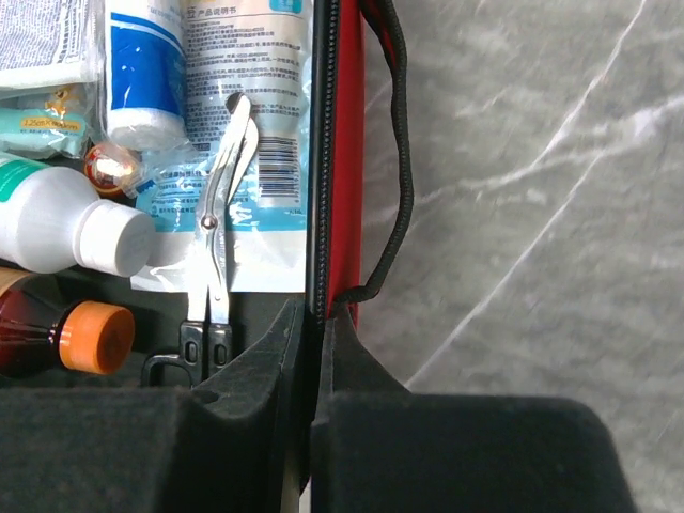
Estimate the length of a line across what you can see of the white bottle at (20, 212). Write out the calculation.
True span ~ 3.9 cm
Edge pixels: (8, 259), (35, 162)
Span in the image = sqrt((35 - 8)**2 + (259 - 162)**2) = 101 px
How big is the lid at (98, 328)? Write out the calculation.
True span ~ 2.7 cm
Edge pixels: (90, 372), (103, 304)
Span in the image = sqrt((103 - 90)**2 + (372 - 304)**2) = 69 px
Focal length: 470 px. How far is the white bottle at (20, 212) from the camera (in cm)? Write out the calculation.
Depth = focal length * true span / span in the image = 470 * 3.9 / 101 = 18.1 cm
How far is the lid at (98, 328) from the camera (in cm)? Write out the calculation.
Depth = focal length * true span / span in the image = 470 * 2.7 / 69 = 18.4 cm
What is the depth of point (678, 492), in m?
0.192
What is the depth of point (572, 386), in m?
0.199
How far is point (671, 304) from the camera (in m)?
0.197
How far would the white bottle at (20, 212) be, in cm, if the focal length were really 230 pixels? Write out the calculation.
Depth = focal length * true span / span in the image = 230 * 3.9 / 101 = 8.9 cm
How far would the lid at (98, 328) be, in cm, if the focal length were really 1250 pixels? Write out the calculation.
Depth = focal length * true span / span in the image = 1250 * 2.7 / 69 = 48.9 cm
